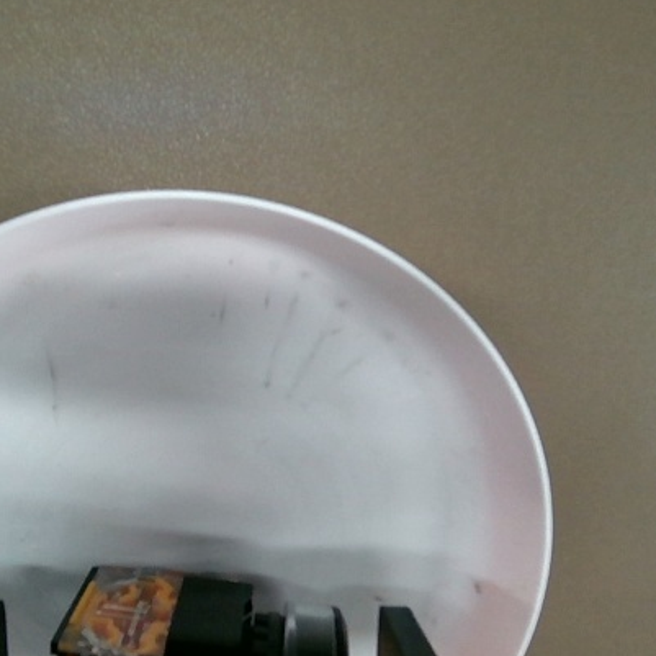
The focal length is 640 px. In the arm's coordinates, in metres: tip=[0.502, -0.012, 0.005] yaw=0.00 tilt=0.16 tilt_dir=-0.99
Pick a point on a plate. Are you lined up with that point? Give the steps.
Plate: pixel (187, 380)
Spot straight below the gripper: (197, 620)
Gap right in the image ≈ 0.000 m
Gap up in the image ≈ 0.062 m
Image right, in the arm's axes = (cos(yaw), sin(yaw)) = (cos(0.00), sin(0.00)) = (1.000, 0.000)
Image up, in the arm's axes = (-sin(yaw), cos(yaw)) = (0.000, 1.000)
Move = gap right × image right + gap up × image up = 0.000 × (1.000, 0.000) + 0.062 × (0.000, 1.000) = (0.000, 0.062) m
New position = tip + move = (0.502, -0.012) + (0.000, 0.062) = (0.502, 0.050) m
Length of the move = √(0.000² + 0.062²) = 0.062 m
Lined up (within 0.02 m)? 0.062 ≥ 0.02, so no
